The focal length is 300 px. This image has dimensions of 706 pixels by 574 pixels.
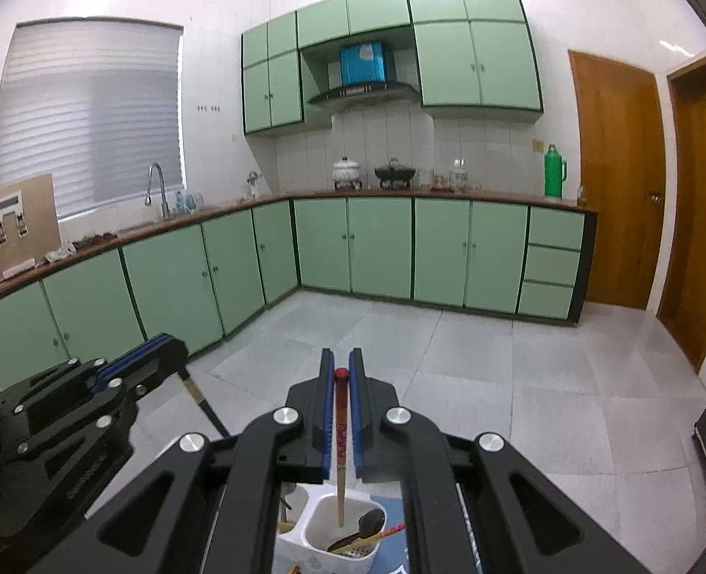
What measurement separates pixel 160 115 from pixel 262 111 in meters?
0.88

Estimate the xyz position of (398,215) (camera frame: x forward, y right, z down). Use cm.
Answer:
(189.2, 29.9, -46.1)

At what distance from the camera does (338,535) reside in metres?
0.24

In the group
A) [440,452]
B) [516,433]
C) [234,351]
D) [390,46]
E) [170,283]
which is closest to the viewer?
[440,452]

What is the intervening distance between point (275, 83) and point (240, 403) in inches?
90.85

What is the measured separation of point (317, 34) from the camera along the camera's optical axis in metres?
1.66

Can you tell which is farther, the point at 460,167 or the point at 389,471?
the point at 460,167

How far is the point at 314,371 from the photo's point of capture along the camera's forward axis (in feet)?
4.80

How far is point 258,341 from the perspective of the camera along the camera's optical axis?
173.1 cm

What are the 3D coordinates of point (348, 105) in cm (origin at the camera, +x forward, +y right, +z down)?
(207.7, -2.6, -143.7)

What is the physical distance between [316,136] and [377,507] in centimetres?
276.8

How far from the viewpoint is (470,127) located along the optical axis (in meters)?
1.92

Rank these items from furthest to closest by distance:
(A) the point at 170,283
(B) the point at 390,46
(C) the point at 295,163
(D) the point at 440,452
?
1. (C) the point at 295,163
2. (B) the point at 390,46
3. (A) the point at 170,283
4. (D) the point at 440,452

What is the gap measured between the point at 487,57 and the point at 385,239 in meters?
1.43

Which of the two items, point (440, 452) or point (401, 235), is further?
point (401, 235)

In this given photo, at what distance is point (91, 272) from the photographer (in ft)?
3.11

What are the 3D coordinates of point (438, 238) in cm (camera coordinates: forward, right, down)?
(183.4, 54.0, -30.8)

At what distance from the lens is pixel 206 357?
1564 mm

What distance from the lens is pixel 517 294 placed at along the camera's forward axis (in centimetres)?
171.7

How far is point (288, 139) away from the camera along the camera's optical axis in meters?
2.60

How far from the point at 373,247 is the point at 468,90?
125.8cm

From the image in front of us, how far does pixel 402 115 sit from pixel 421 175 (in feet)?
2.26

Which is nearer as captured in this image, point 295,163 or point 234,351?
point 234,351
